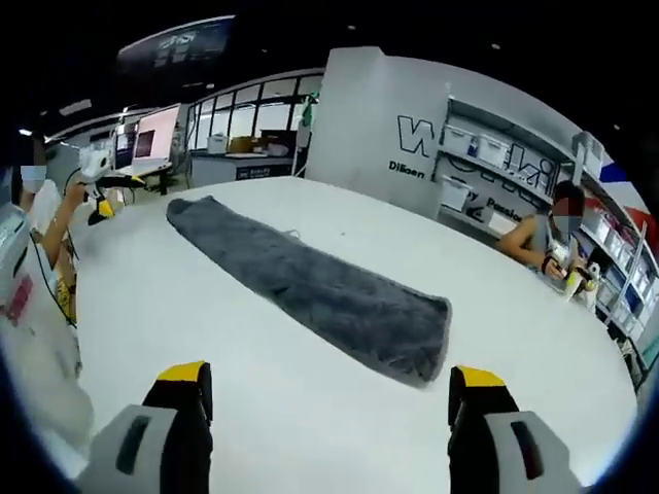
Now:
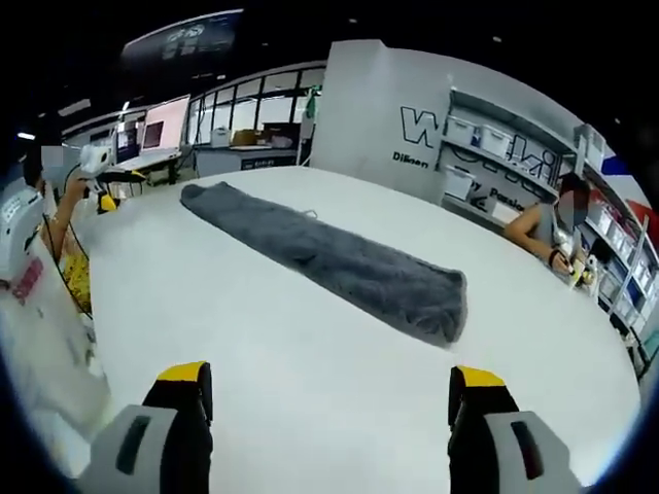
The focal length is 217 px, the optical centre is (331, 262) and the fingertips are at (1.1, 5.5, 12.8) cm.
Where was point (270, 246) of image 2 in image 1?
[245, 273]
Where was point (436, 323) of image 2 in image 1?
[410, 365]
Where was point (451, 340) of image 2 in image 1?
[428, 379]
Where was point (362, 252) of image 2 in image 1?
[342, 280]
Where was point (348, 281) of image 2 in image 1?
[321, 315]
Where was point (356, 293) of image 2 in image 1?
[328, 329]
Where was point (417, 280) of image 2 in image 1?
[398, 311]
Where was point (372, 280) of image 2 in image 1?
[347, 313]
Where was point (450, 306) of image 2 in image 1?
[429, 343]
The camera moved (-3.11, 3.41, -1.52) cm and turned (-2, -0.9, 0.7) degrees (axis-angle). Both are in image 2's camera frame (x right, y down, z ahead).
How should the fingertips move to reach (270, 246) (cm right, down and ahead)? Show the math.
Match in image 1: (245, 273)
Lens distortion: too large to triangulate
Estimated depth ~ 35.4 cm
Right of the camera ~ -10.3 cm
Down from the camera ~ -2.8 cm
From the fingertips = (right, down, depth) - fingertips = (-10.3, -2.8, 35.4) - (1.1, 5.5, 12.8) = (-11.4, -8.3, 22.6) cm
Would closing now pinch that exact spot? no
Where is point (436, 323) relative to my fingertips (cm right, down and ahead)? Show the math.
Match in image 1: (410, 365)
Lens distortion: too large to triangulate
Estimated depth ~ 23.5 cm
Right of the camera ~ 12.7 cm
Down from the camera ~ 7.4 cm
From the fingertips = (right, down, depth) - fingertips = (12.7, 7.4, 23.5) - (1.1, 5.5, 12.8) = (11.6, 1.9, 10.7) cm
Would closing now pinch that exact spot? no
